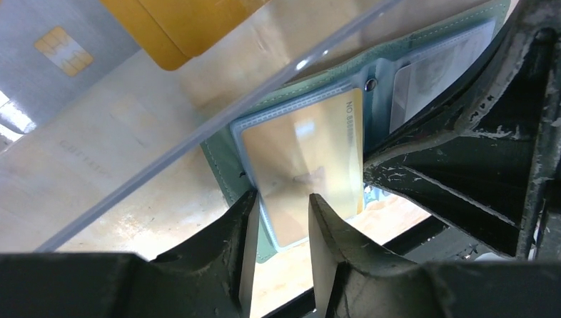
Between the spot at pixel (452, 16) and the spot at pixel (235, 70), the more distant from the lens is the spot at pixel (452, 16).
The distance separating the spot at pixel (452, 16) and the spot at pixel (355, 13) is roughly 5.6 cm.
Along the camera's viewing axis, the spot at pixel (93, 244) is 13.1 cm out.
